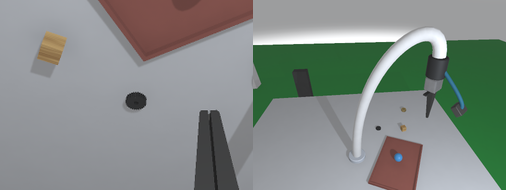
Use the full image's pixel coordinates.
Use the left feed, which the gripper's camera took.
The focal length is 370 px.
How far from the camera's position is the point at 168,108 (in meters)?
0.617

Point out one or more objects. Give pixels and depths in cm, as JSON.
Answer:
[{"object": "block", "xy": [52, 47], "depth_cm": 50.3}, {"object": "gear", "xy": [136, 100], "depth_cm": 59.5}]

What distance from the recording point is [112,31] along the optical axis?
20.12 inches

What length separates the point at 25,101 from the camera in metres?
0.627

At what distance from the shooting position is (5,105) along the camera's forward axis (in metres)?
0.637
